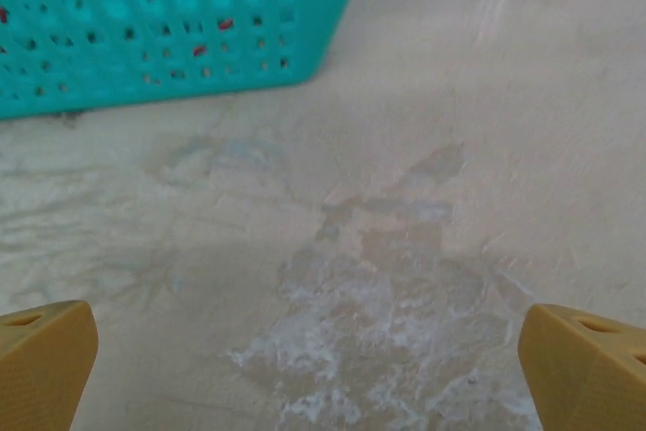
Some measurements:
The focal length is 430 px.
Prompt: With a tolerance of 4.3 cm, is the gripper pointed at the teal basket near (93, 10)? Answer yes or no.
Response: No.

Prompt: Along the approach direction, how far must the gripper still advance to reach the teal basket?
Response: 6.6 cm.

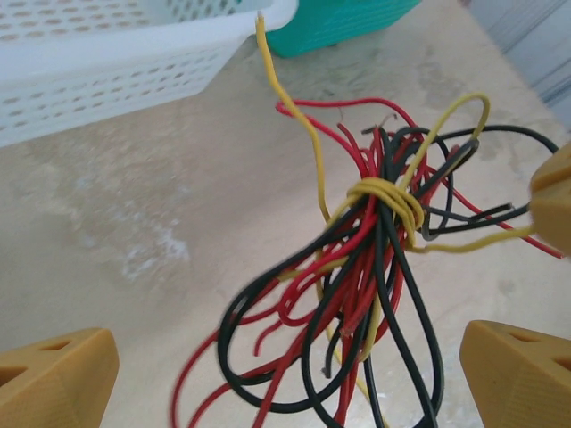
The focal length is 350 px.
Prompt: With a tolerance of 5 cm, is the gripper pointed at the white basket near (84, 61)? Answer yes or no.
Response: No.

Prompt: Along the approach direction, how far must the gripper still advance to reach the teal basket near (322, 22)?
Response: 25.9 cm.

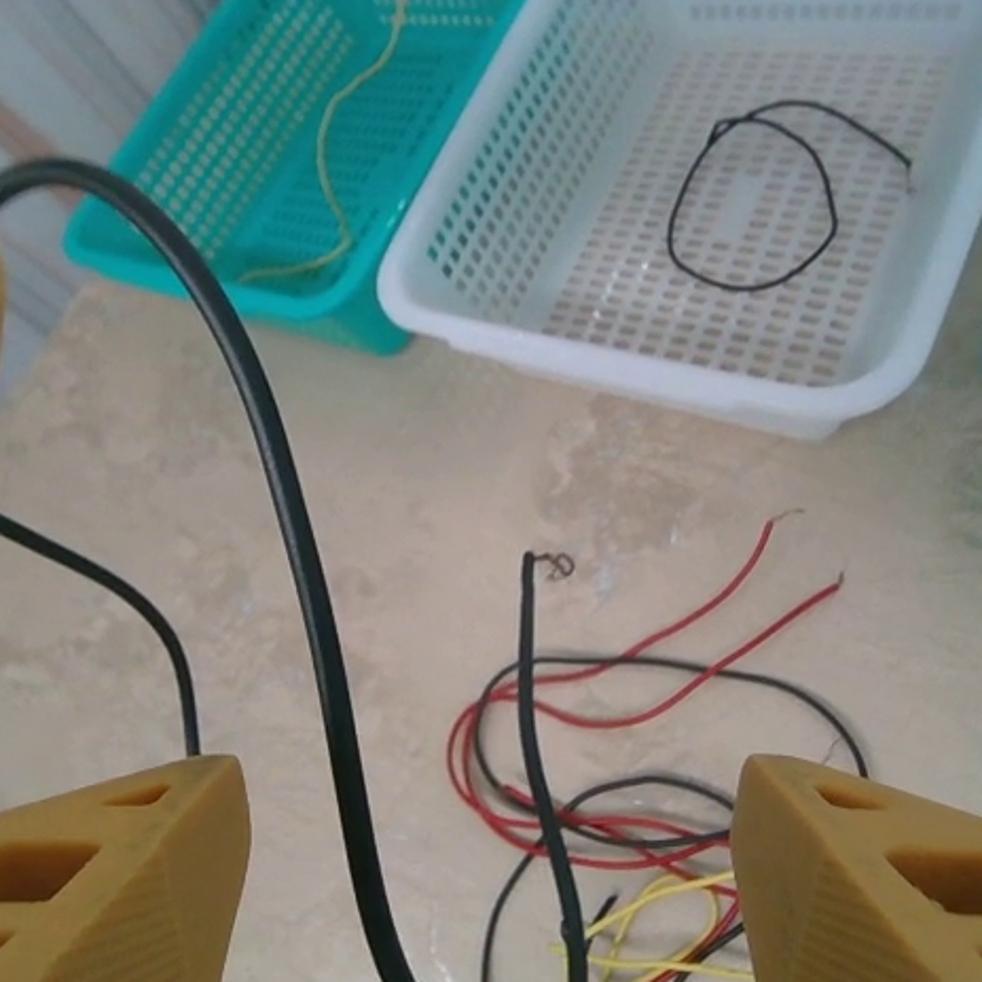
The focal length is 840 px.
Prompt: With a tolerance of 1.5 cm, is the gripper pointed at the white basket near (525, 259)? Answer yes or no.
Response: No.

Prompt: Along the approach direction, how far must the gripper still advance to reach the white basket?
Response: 44.9 cm.

